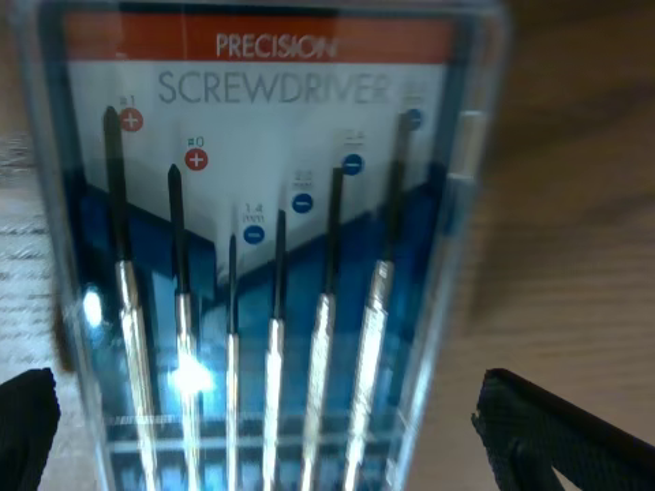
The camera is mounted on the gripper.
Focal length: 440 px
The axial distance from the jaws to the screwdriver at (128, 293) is 0.8 cm.
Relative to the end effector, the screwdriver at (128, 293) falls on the left.
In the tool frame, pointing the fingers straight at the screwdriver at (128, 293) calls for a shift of 2.8 cm to the left and 2.3 cm up.
